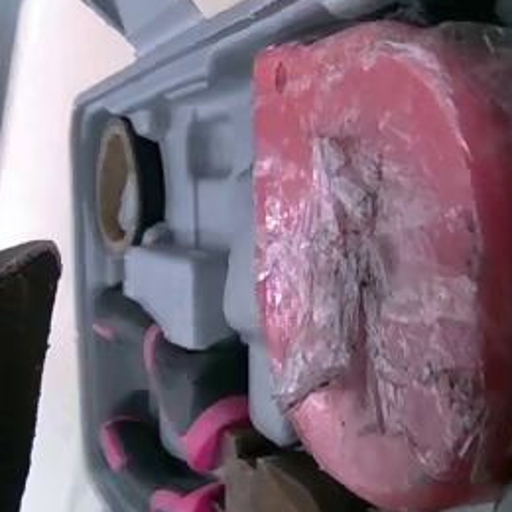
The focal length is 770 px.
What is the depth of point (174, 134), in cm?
16.8
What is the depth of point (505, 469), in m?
0.07
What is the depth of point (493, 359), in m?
0.07
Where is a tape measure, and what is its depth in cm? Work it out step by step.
Position in the image: (390, 262)
Opposite edges: (391, 22), (408, 510)
Size in pixels = √((408 - 391)² + (510 - 22)²) = 488 px
Actual size ≈ 5.2 cm
Depth = focal length × actual size / size in pixels = 770 × 5.2 / 488 = 8.2 cm
